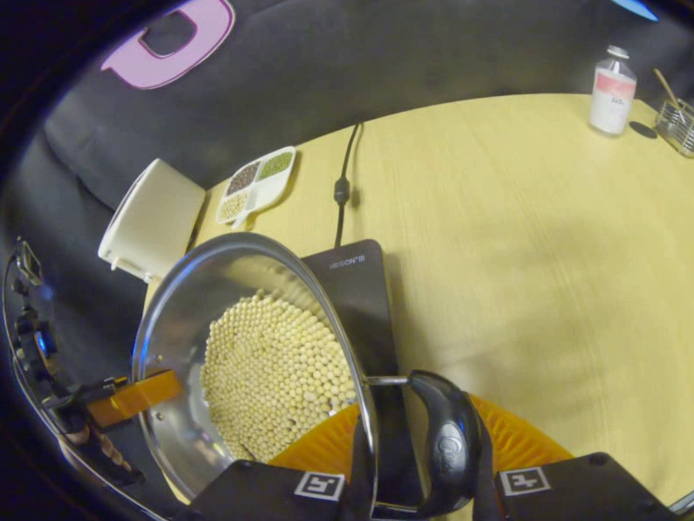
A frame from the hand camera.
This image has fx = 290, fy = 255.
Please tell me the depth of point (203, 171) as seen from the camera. Around 50 centimeters.
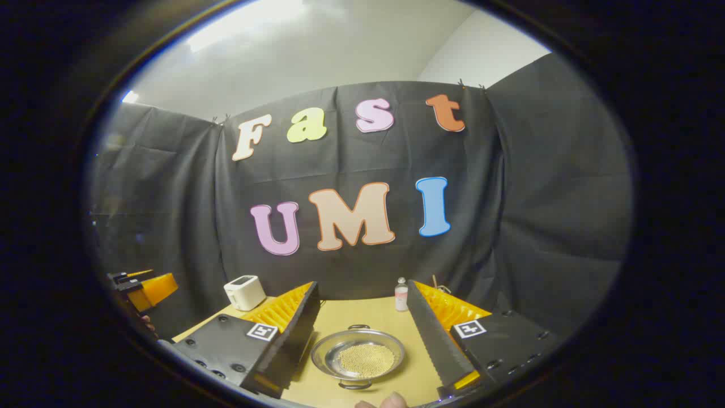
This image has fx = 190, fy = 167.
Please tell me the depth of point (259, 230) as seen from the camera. Around 81 centimeters.
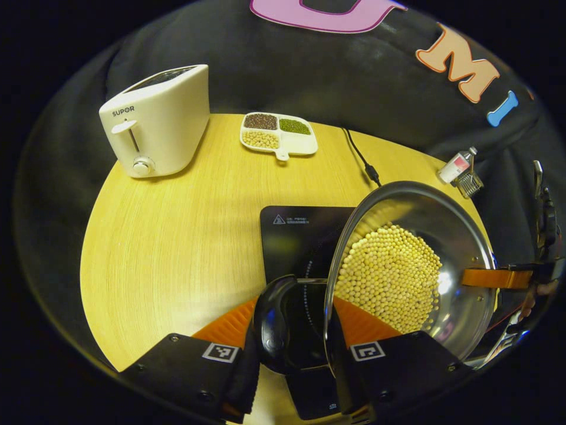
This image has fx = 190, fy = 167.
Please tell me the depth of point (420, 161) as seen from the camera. Around 51 centimeters.
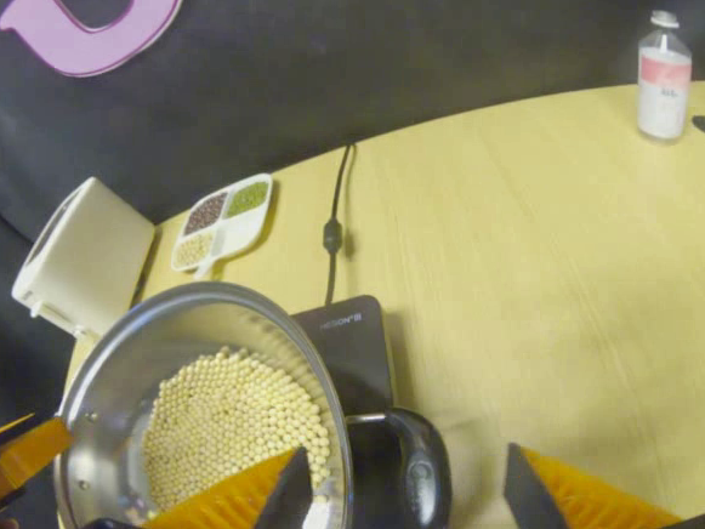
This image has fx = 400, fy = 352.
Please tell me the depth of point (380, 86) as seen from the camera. Around 46 centimeters.
